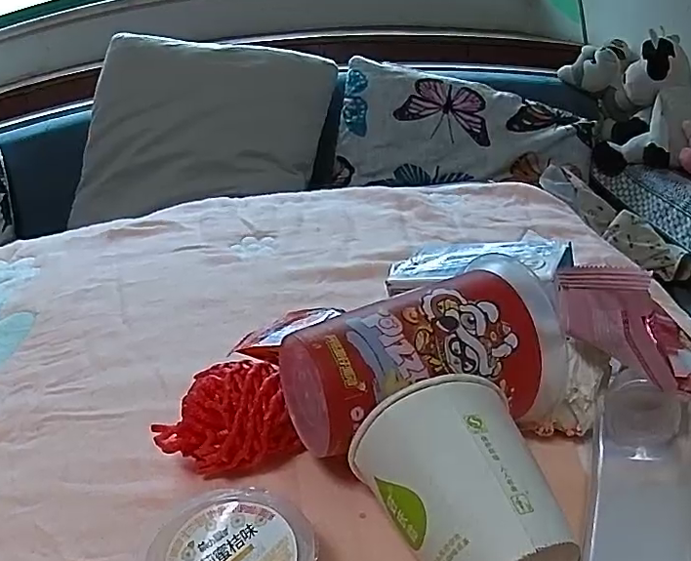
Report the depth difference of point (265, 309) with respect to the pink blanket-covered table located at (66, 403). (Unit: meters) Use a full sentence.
Relative to the camera, point (265, 309) is deeper than the pink blanket-covered table located at (66, 403) by 0.089 meters.
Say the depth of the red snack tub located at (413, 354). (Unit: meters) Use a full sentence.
The depth of the red snack tub located at (413, 354) is 0.246 meters.
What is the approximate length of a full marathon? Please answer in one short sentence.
A full marathon is approximately 42.2 kilometres long.
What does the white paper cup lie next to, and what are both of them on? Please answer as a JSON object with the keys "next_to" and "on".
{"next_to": "red tub", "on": "pink blanket"}
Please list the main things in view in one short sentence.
The photo shows a red tub, a paper cup, a red stringy bundle, a round labelled container, wrappers, a pink blanket, cushions and plush toys.
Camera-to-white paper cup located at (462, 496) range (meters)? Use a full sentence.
Along the camera's viewing axis, the white paper cup located at (462, 496) is 0.199 meters out.
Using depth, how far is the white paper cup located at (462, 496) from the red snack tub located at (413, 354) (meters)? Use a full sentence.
The vector from the white paper cup located at (462, 496) to the red snack tub located at (413, 354) has a length of 0.066 meters.
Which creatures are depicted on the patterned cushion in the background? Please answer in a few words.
Butterflies
